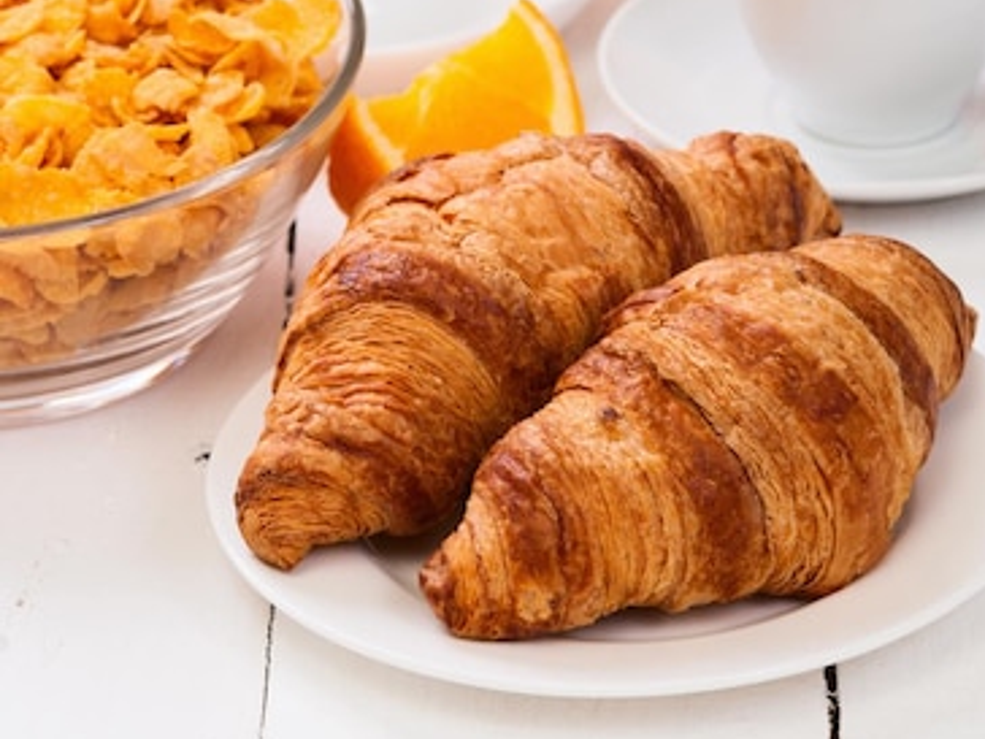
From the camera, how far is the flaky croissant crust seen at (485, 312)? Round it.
Maybe 77 centimetres.
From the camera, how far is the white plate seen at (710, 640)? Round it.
Maybe 74 centimetres.
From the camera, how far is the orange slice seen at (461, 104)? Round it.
Maybe 87 centimetres.
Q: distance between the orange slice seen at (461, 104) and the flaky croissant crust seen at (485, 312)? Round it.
About 11 centimetres apart.
